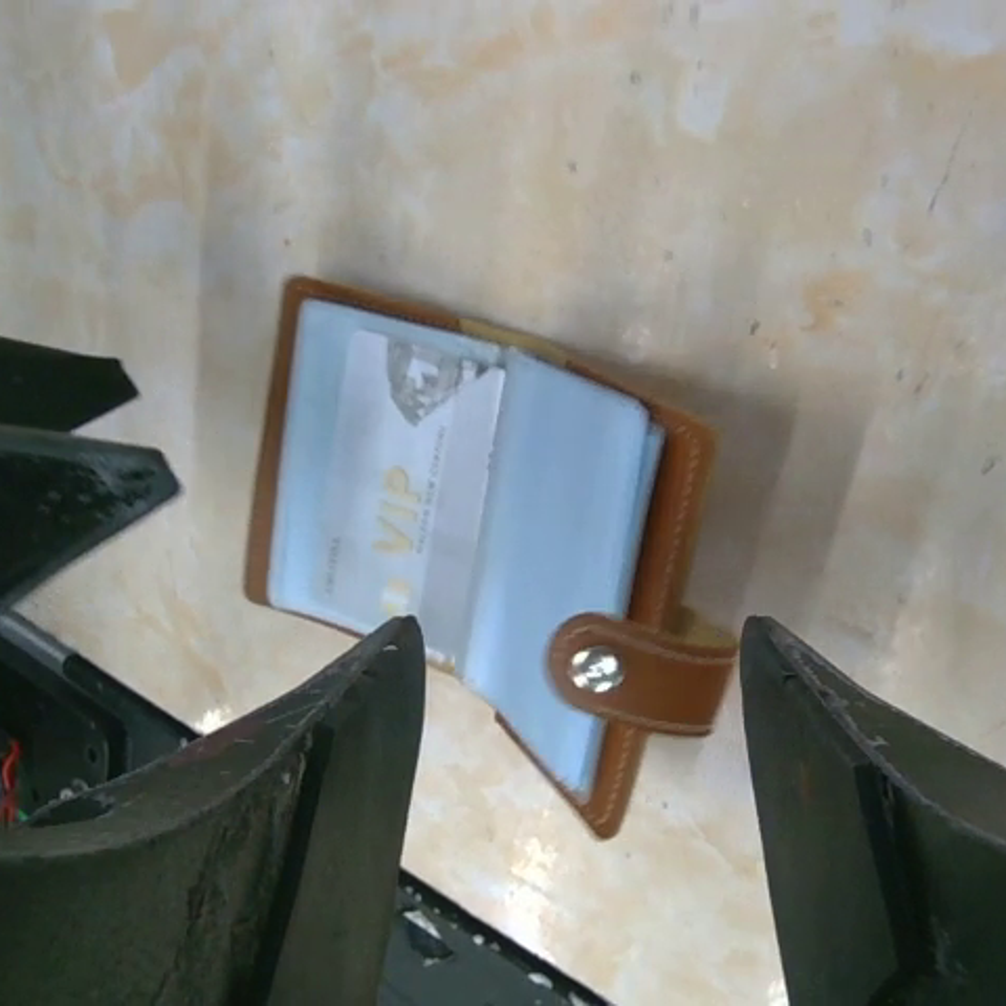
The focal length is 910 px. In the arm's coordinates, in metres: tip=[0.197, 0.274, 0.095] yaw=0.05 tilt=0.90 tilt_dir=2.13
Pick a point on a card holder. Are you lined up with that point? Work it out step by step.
Card holder: at (640, 669)
Spot straight below the gripper: (766, 560)
Offset right in the image ≈ -0.007 m
Offset up in the image ≈ -0.016 m
Image right, in the arm's axes = (cos(yaw), sin(yaw)) = (cos(0.05), sin(0.05)) = (0.999, 0.050)
Image up, in the arm's axes = (-sin(yaw), cos(yaw)) = (-0.050, 0.999)
Move = offset right · image right + offset up · image up = -0.007 · (0.999, 0.050) + (-0.016) · (-0.050, 0.999) = (-0.006, -0.016) m
Target = tip + move = (0.197, 0.274) + (-0.006, -0.016) = (0.191, 0.258) m
Length of the move = √((-0.006)² + (-0.016)²) = 0.017 m
Lined up (within 0.02 m)? 0.017 < 0.02, so yes
